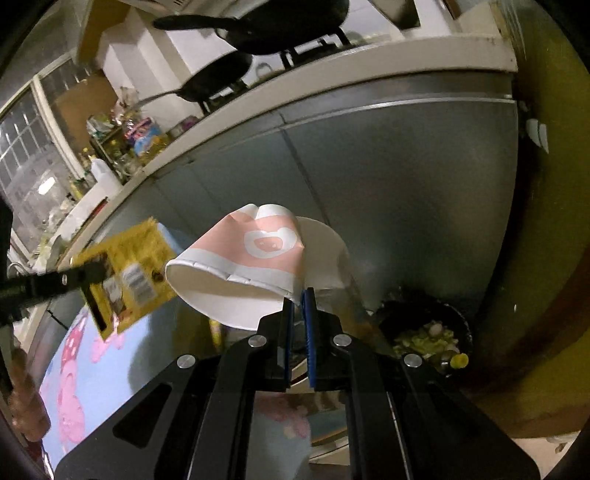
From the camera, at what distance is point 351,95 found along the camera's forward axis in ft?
0.83

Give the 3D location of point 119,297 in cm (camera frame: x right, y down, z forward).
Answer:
(-14.5, 4.5, 14.0)

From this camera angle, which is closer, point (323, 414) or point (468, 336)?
point (323, 414)

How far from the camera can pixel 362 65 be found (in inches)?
7.98

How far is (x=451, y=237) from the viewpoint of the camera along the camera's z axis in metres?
0.33

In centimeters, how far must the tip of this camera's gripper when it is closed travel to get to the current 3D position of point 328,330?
4.1

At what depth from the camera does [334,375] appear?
0.07 m

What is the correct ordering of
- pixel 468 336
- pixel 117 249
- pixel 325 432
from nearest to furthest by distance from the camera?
pixel 117 249, pixel 325 432, pixel 468 336

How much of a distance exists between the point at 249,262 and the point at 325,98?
27.0cm

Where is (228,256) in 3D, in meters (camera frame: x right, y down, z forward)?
(-0.038, 0.008, 0.124)

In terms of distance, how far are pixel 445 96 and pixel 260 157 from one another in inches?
13.90

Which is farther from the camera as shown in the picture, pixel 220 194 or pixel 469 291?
pixel 220 194

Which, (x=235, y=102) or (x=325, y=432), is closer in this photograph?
(x=325, y=432)

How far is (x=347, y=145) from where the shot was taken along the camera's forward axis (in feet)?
1.05

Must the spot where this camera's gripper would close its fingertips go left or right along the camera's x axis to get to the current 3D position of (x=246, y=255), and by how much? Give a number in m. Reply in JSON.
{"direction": "left", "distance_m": 0.030}

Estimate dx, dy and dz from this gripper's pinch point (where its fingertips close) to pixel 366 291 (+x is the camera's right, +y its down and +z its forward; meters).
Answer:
(0.194, 0.101, 0.475)

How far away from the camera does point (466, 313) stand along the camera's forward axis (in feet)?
1.41

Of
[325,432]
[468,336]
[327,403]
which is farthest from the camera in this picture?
[468,336]

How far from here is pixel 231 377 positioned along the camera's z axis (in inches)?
2.43

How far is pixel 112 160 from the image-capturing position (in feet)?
3.00

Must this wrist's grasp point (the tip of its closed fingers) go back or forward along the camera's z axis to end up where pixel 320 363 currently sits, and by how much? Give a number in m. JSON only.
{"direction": "back", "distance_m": 0.057}

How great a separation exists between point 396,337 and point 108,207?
112.0cm

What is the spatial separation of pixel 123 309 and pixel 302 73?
0.34 metres

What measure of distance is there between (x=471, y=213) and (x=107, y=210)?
1.12 m

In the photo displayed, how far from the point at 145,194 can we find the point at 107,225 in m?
0.22

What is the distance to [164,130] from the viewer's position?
3.363 feet

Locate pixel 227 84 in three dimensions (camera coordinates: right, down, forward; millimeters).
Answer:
(-229, -524, 597)
